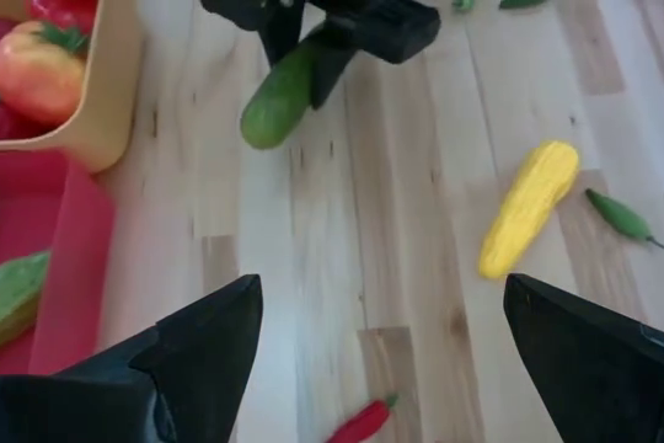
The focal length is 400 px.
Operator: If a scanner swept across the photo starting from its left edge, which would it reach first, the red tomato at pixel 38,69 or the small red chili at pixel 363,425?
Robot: the red tomato
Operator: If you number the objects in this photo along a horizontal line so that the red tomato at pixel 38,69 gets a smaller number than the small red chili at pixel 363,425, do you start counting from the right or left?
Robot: left
